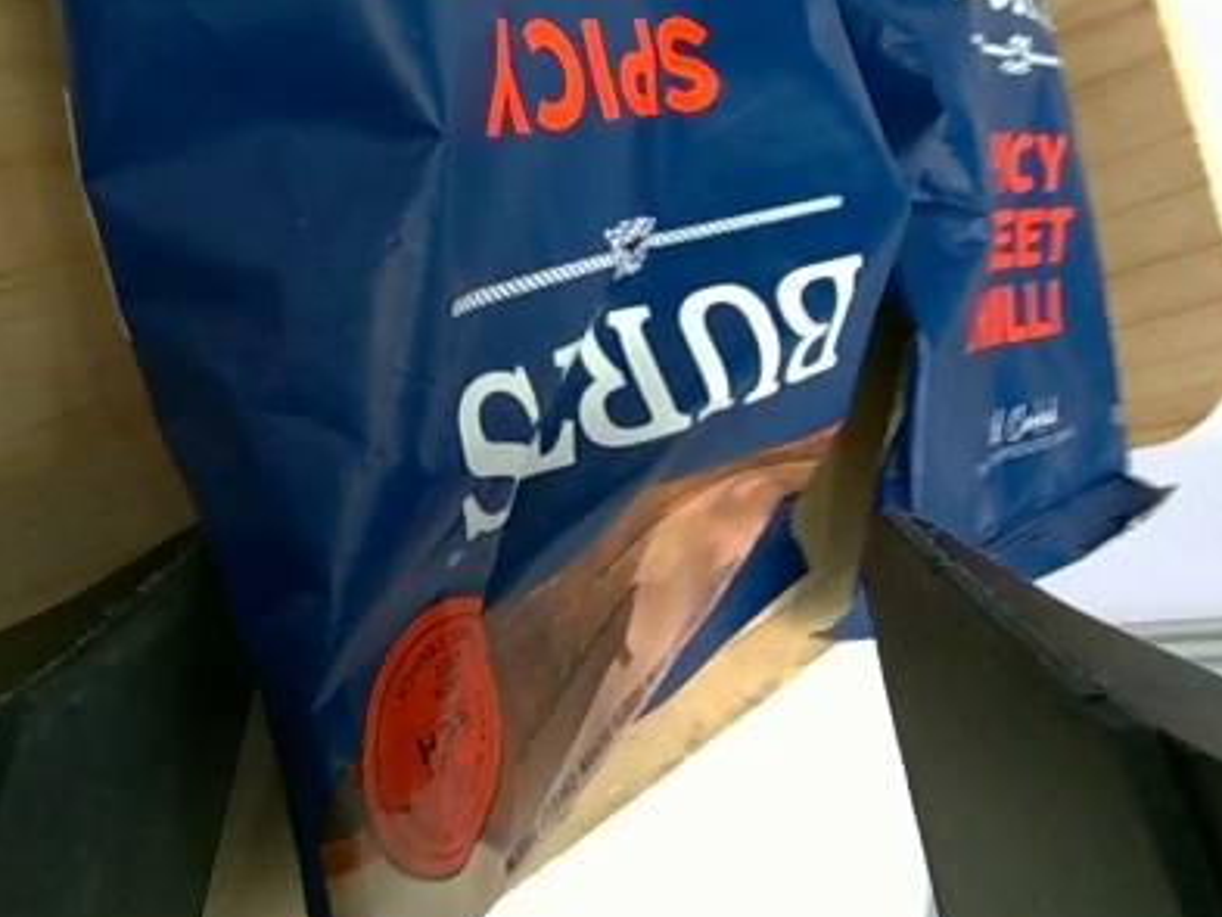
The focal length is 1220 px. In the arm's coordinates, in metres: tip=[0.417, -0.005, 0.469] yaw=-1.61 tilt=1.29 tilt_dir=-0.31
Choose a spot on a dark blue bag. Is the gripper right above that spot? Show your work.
Dark blue bag: pixel (523, 181)
Spot straight below the gripper: (567, 536)
Offset right in the picture: about -0.020 m
Offset up in the picture: about 0.036 m
Picture right, in the arm's axes = (cos(yaw), sin(yaw)) = (cos(-1.61), sin(-1.61)) = (-0.039, -0.999)
Picture up, in the arm's axes = (-sin(yaw), cos(yaw)) = (0.999, -0.039)
Move = offset right * picture right + offset up * picture up = -0.020 * (-0.039, -0.999) + 0.036 * (0.999, -0.039) = (0.037, 0.019) m
Goal = tip + move = (0.417, -0.005) + (0.037, 0.019) = (0.454, 0.014) m
Length of the move = sqrt(0.037^2 + 0.019^2) = 0.042 m
Lined up (within 0.02 m)? 0.042 >= 0.02, so no
